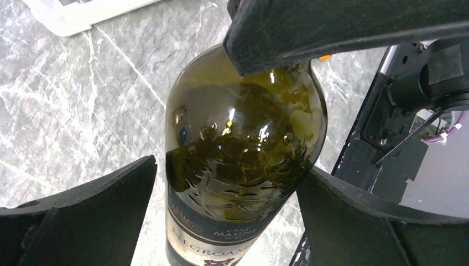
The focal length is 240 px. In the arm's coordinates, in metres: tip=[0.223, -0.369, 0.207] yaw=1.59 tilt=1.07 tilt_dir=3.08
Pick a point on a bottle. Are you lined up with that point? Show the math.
Bottle: at (246, 122)
Where the gripper would land if lowered vertically: (224, 162)
Error right in the image ≈ 0.001 m
Error up in the image ≈ 0.010 m
Image right, in the arm's axes = (cos(yaw), sin(yaw)) = (cos(1.59), sin(1.59)) = (-0.019, 1.000)
Image up, in the arm's axes = (-sin(yaw), cos(yaw)) = (-1.000, -0.019)
Move = error right * image right + error up * image up = 0.001 * (-0.019, 1.000) + 0.010 * (-1.000, -0.019) = (-0.010, 0.001) m
Target = tip + move = (0.223, -0.369) + (-0.010, 0.001) = (0.213, -0.368) m
Distance to move = sqrt((-0.010)^2 + 0.001^2) = 0.010 m
Lined up (within 0.02 m)? 0.010 < 0.02, so yes
